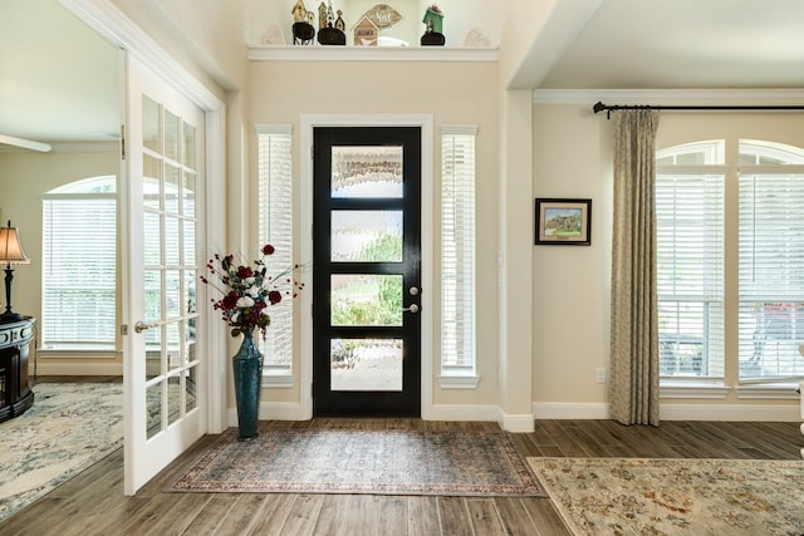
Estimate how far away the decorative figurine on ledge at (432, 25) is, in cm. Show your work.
Edges: (433, 4), (432, 46)
Physical span ~ 34.2 cm
Apparent span = sqrt((433 - 432)**2 + (46 - 4)**2) = 42 px
Focal length ~ 450 px
Depth = focal length * physical span / apparent span = 450 * 34.2 / 42 = 366.4 cm
